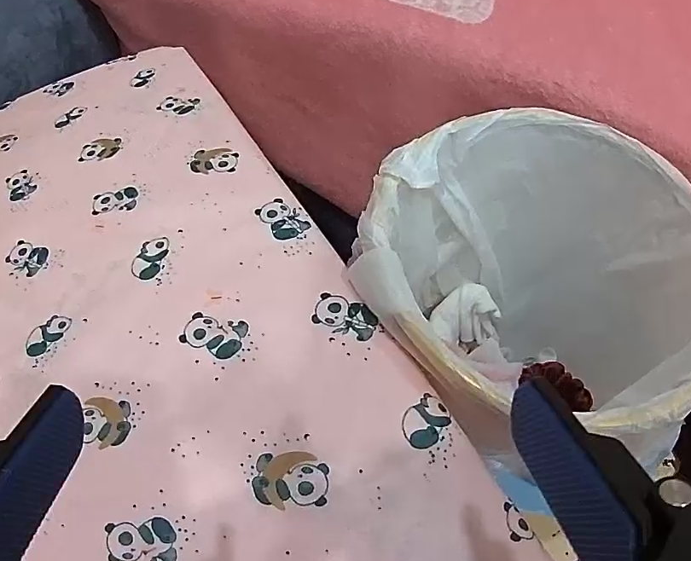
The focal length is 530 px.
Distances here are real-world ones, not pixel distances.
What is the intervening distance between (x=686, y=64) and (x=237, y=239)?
16.12 inches

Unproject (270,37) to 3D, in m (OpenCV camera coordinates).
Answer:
(-0.069, -0.234, 0.465)

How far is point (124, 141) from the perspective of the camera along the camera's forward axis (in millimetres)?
370

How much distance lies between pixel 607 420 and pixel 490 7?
0.36 metres

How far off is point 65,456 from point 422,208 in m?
0.28

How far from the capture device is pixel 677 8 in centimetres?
42.8

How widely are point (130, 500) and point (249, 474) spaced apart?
0.06 metres

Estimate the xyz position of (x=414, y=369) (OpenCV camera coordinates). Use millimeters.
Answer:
(34, 44, 256)

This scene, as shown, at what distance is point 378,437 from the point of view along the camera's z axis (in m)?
0.23

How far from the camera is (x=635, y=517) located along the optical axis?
6.8cm

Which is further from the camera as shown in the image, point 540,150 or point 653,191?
point 540,150

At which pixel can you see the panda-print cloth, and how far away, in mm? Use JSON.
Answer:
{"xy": [82, 291], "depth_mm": 286}

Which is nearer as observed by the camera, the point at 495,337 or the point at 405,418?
the point at 405,418

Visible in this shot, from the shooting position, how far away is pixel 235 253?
0.990 feet

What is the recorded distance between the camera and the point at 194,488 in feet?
0.72

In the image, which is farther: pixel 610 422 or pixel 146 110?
pixel 146 110

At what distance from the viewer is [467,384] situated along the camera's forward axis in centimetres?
23.6

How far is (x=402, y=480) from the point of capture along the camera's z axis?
22.2 cm
